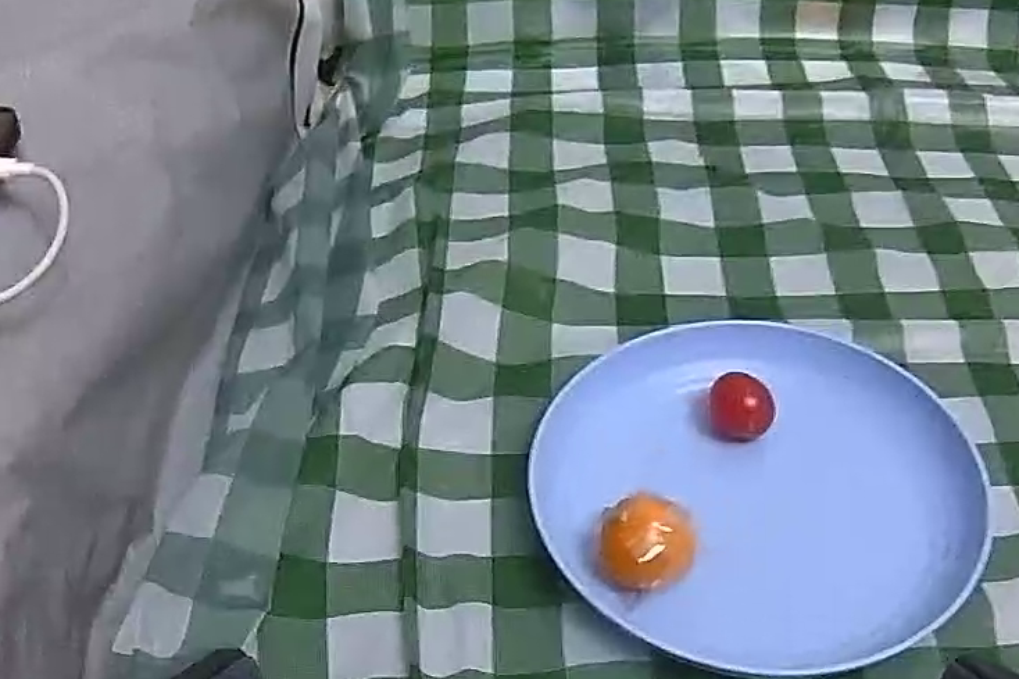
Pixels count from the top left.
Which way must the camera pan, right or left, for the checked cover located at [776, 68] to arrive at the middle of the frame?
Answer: right
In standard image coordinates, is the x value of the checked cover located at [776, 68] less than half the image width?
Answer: no
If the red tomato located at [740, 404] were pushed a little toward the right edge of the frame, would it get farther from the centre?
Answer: yes
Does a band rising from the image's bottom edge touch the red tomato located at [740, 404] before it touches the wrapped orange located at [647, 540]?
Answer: no
